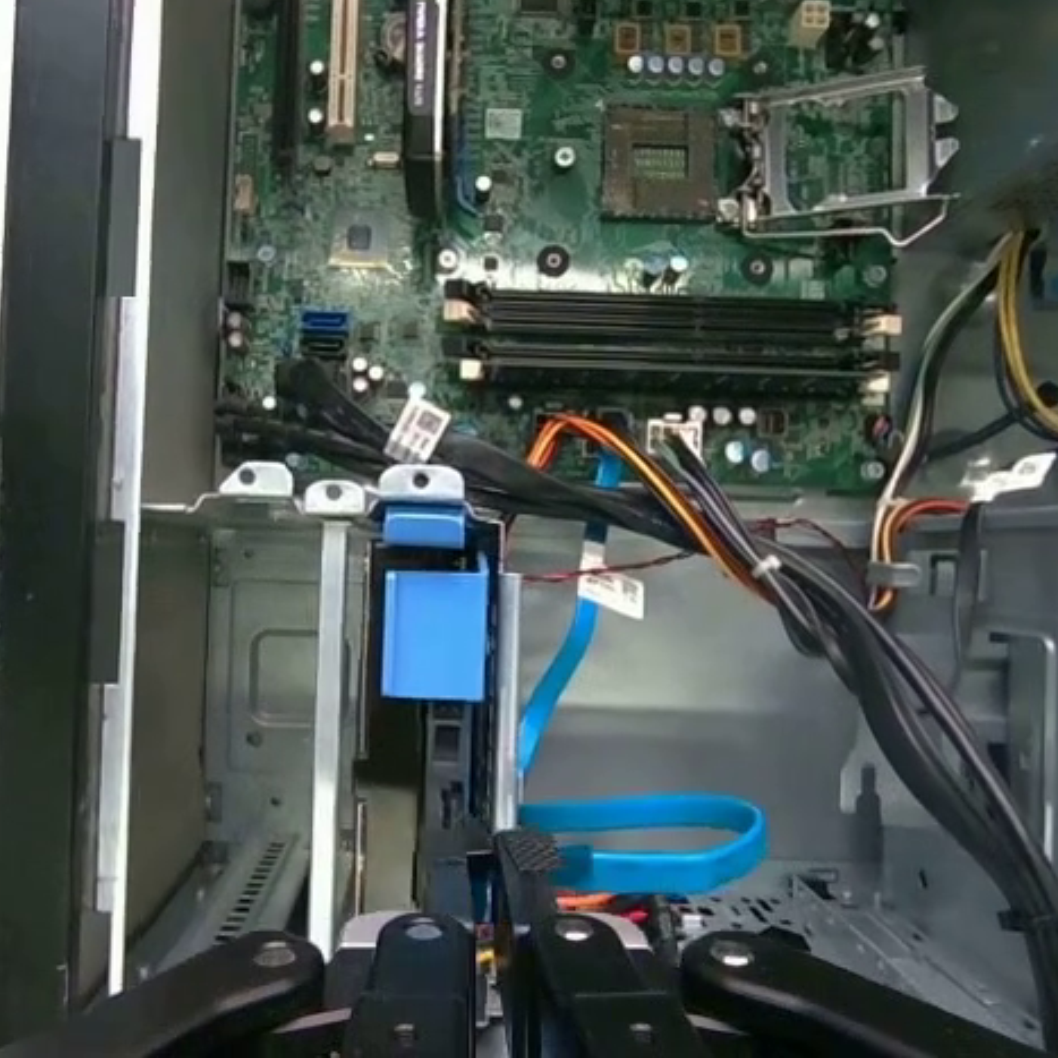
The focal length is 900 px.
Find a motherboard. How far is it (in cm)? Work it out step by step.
Position in the image: (499, 168)
Edges: (231, 207), (885, 232)
Size in pixels = √((885 − 231)² + (232 − 207)²) = 654 px
True size ≈ 23.3 cm
Distance from the camera = focal length × true size / size in pixels = 900 × 23.3 / 654 = 32.1 cm
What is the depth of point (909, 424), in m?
0.321
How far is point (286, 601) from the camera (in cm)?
33.9
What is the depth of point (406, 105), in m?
0.263
